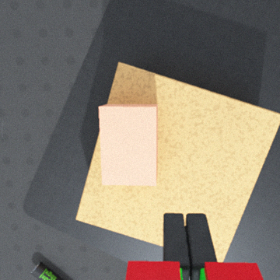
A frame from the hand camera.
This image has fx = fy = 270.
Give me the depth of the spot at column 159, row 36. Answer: 238 mm
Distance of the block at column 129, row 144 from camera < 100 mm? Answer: no
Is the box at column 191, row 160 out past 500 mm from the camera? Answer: no
